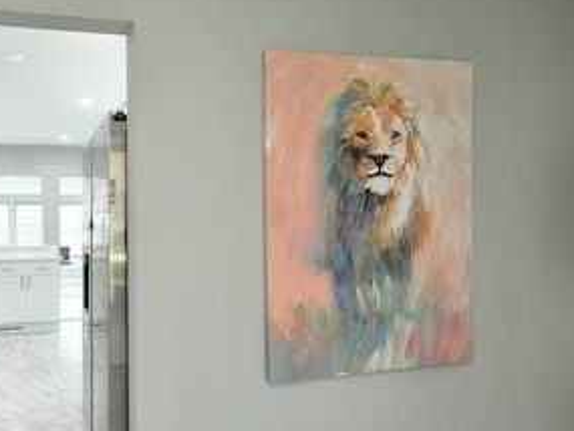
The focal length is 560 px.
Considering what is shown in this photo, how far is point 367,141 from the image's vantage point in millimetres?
2361

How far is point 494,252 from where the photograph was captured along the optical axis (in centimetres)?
269

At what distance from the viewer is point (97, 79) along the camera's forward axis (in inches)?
177

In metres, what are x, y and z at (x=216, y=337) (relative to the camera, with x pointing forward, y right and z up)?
(2.08, -0.28, -0.46)

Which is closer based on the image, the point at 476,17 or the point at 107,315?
the point at 107,315

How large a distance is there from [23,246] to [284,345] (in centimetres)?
614

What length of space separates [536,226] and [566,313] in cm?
43

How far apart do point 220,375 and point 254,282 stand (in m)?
0.38

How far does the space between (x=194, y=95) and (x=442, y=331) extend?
142 cm

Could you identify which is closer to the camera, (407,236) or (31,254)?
(407,236)

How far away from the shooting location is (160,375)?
1.96 m

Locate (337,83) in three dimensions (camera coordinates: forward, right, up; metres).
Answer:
(2.31, 0.17, 0.51)

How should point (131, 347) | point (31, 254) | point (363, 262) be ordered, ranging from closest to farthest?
point (131, 347) < point (363, 262) < point (31, 254)

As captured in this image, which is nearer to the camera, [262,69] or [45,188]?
[262,69]

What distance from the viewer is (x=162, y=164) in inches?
79.0

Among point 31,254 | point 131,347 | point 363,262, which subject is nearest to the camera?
point 131,347

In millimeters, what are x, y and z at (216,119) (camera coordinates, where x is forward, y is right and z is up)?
(2112, -279, 355)

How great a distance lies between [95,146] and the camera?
98.5 inches

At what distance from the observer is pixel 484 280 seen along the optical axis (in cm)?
266

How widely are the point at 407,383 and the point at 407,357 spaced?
0.12 metres

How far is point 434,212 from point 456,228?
0.45 ft

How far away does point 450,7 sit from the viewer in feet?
8.57

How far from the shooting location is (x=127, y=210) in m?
2.00
